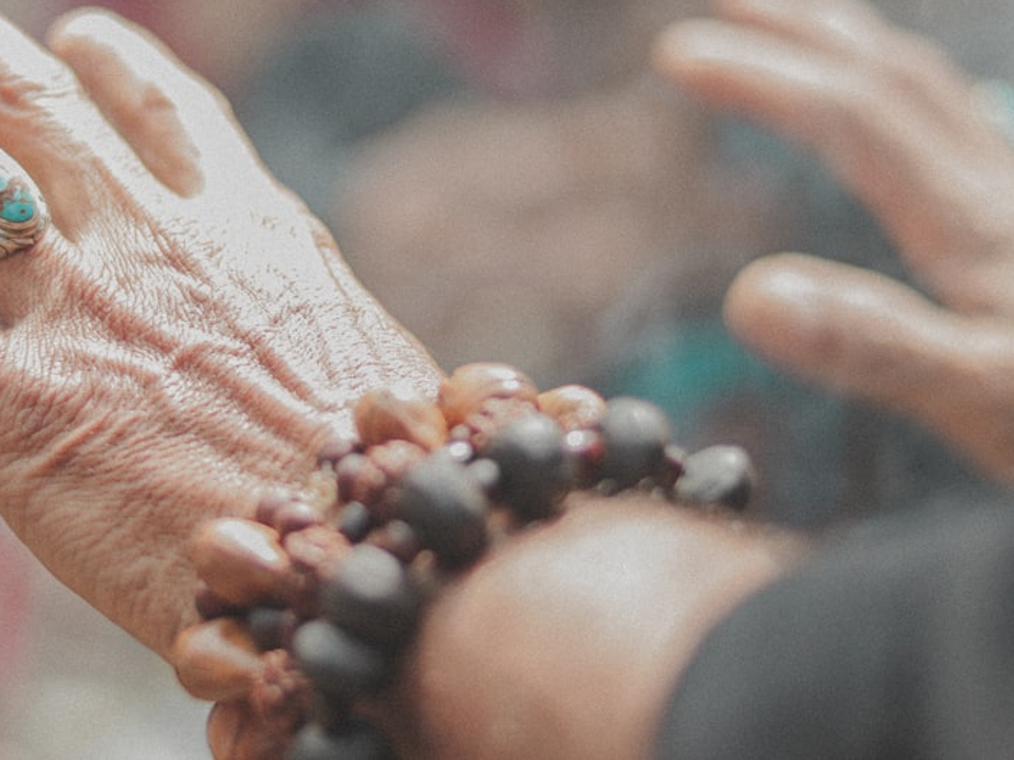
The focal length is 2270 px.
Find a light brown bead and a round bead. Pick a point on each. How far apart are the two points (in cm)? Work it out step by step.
Light brown bead: pixel (242, 561), depth ≈ 37.9 cm
Round bead: pixel (444, 509), depth ≈ 36.5 cm
Gap in the image plane ≈ 3.5 cm
Depth gap = 37.9 - 36.5 = 1.4 cm
Straight-line distance = √(gap in the image plane² + depth gap²) = √(3.5² + 1.4²) = 3.8 cm
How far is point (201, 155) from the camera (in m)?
0.46
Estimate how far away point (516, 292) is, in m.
0.54
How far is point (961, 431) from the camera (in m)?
0.31
